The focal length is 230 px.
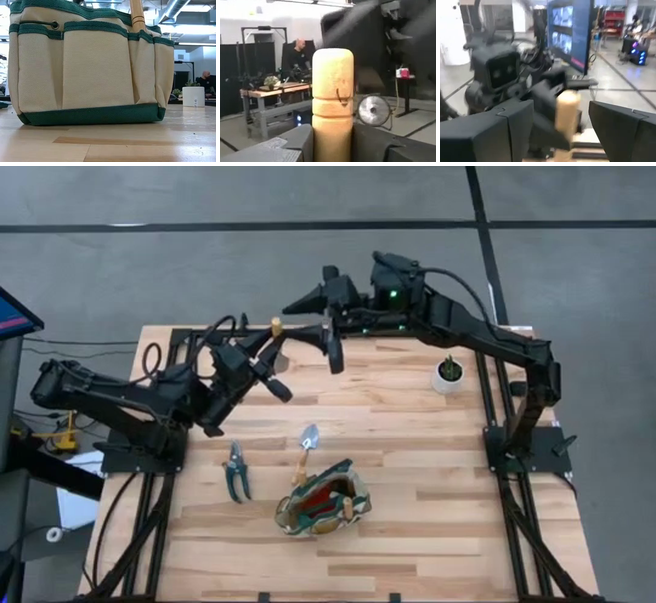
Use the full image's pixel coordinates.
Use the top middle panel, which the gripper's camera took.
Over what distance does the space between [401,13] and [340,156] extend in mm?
112

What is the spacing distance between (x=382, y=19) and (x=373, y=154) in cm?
10.3

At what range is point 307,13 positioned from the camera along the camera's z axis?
535.9 cm

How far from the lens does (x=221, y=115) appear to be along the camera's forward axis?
454.7cm

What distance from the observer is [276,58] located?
4875 millimetres

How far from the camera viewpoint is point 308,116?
11.687 feet

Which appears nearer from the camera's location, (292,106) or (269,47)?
(292,106)

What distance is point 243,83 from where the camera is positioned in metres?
3.611

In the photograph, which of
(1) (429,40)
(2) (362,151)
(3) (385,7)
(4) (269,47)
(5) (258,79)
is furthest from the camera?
(4) (269,47)

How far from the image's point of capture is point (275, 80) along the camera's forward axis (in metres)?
3.540

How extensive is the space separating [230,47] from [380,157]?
5123 mm

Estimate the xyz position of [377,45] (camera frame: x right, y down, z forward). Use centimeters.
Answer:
(3.1, -2.2, 15.1)

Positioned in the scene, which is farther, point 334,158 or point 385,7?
point 385,7

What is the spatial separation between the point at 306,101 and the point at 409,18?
12.121ft

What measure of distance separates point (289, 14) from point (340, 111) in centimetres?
541.3

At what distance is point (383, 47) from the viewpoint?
0.154 meters

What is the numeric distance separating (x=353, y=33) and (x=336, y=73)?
0.207ft

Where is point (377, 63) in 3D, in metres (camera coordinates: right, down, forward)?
(0.031, -0.011, 0.151)

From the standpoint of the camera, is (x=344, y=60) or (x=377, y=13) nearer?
(x=344, y=60)

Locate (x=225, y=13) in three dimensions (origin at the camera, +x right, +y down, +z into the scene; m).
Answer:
(-2.193, -1.457, 4.842)

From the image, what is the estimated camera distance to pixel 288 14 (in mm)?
5210

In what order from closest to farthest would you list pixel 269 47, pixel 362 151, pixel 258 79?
pixel 362 151 < pixel 258 79 < pixel 269 47

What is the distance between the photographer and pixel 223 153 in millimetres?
3141
